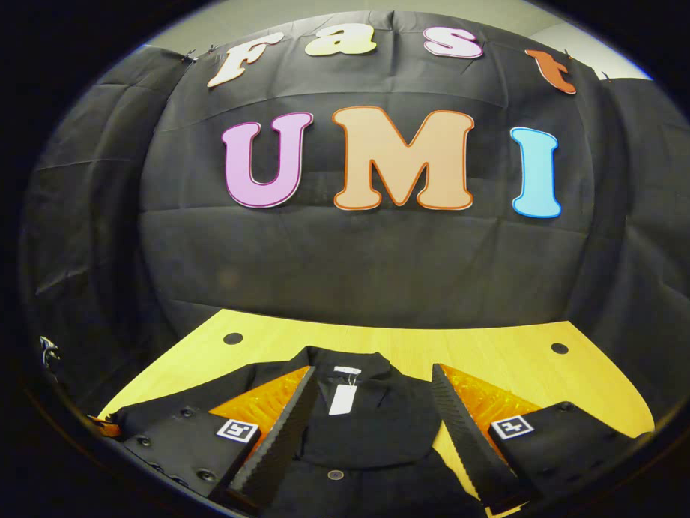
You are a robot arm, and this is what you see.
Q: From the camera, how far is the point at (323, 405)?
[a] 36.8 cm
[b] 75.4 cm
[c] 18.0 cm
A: a
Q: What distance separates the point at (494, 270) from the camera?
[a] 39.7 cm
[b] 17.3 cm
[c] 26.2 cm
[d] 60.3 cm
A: d
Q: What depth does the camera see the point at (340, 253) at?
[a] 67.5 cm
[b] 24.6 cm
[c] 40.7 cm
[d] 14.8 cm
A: a
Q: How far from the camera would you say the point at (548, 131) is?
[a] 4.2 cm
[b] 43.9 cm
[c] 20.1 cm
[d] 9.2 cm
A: b
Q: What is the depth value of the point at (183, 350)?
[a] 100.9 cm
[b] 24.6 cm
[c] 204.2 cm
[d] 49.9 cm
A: d
